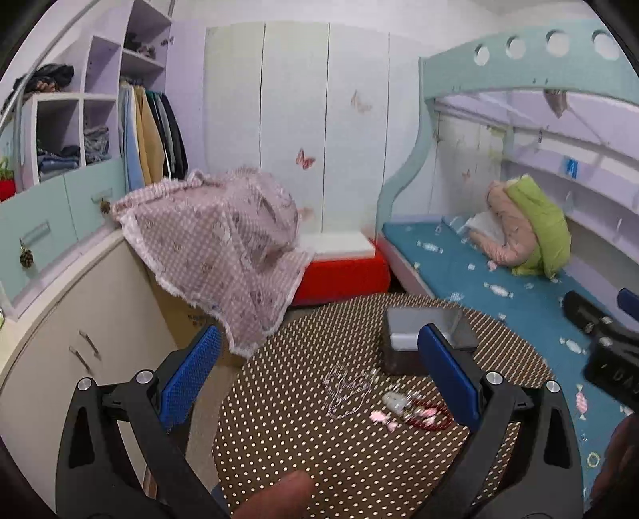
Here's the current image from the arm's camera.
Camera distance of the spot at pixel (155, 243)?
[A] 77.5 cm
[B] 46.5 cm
A

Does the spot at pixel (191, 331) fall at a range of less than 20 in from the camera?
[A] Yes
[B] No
B

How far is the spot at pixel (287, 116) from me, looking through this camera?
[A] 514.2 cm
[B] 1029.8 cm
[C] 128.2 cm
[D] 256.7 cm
C

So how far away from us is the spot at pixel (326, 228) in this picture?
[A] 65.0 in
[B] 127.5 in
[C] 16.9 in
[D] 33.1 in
A

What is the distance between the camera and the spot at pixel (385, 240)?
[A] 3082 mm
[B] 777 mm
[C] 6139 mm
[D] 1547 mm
D

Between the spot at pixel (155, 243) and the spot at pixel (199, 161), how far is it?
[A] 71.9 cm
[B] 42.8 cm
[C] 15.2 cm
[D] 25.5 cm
A

